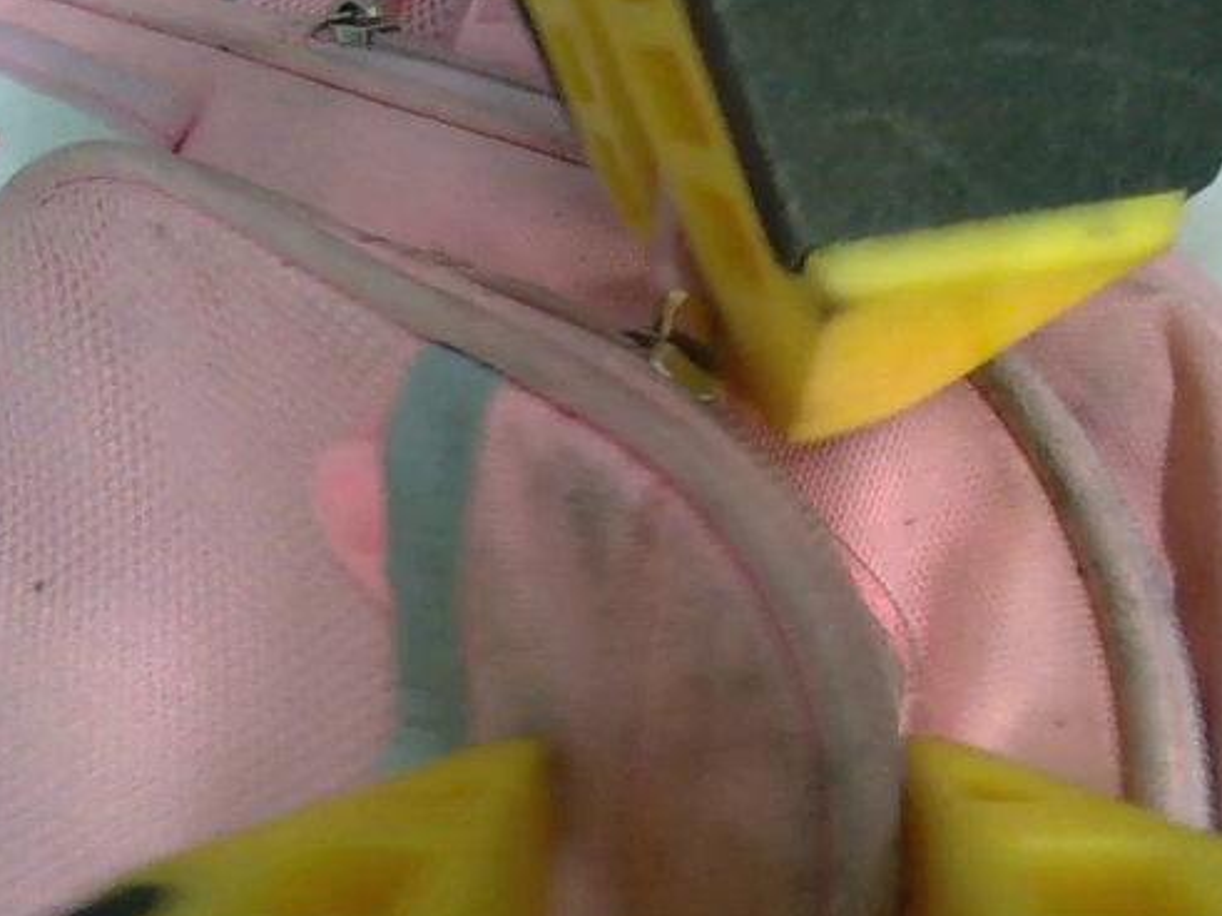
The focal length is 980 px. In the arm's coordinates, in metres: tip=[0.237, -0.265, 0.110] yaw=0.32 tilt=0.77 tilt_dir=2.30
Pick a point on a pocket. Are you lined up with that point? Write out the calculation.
Pocket: at (163, 663)
Going straight down, the gripper lands at: (721, 791)
Offset right in the image ≈ -0.066 m
Offset up in the image ≈ 0.011 m
Image right, in the arm's axes = (cos(yaw), sin(yaw)) = (cos(0.32), sin(0.32)) = (0.949, 0.315)
Image up, in the arm's axes = (-sin(yaw), cos(yaw)) = (-0.315, 0.949)
Move = offset right × image right + offset up × image up = -0.066 × (0.949, 0.315) + 0.011 × (-0.315, 0.949) = (-0.066, -0.010) m
New position = tip + move = (0.237, -0.265) + (-0.066, -0.010) = (0.171, -0.275) m
Distance to move = √((-0.066)² + (-0.010)²) = 0.067 m
Lined up (within 0.02 m)? 0.067 ≥ 0.02, so no
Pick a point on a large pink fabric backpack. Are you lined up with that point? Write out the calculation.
Large pink fabric backpack: at (1068, 568)
Going straight down, the gripper lands at: (721, 791)
Offset right in the image ≈ 0.033 m
Offset up in the image ≈ 0.023 m
Image right, in the arm's axes = (cos(yaw), sin(yaw)) = (cos(0.32), sin(0.32)) = (0.949, 0.315)
Image up, in the arm's axes = (-sin(yaw), cos(yaw)) = (-0.315, 0.949)
Move = offset right × image right + offset up × image up = 0.033 × (0.949, 0.315) + 0.023 × (-0.315, 0.949) = (0.024, 0.032) m
New position = tip + move = (0.237, -0.265) + (0.024, 0.032) = (0.261, -0.233) m
Distance to move = √(0.024² + 0.032²) = 0.040 m
Lined up (within 0.02 m)? 0.040 ≥ 0.02, so no
